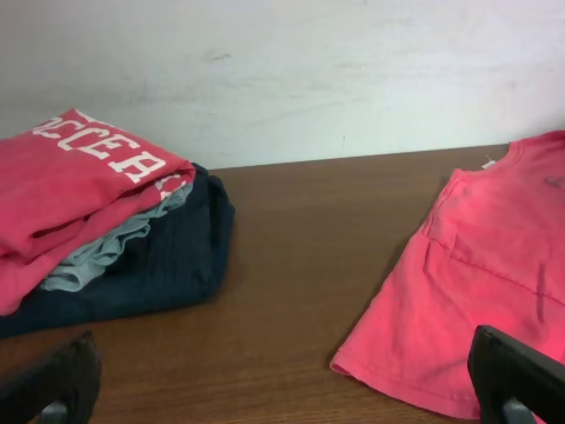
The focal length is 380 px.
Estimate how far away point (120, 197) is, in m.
0.357
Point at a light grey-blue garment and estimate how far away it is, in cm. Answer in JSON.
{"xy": [82, 265], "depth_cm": 31.8}
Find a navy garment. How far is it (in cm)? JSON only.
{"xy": [164, 276], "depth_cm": 33.6}
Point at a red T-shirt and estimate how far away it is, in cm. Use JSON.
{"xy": [527, 260], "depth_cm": 37.5}
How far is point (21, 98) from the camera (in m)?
0.549
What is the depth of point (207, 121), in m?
0.590
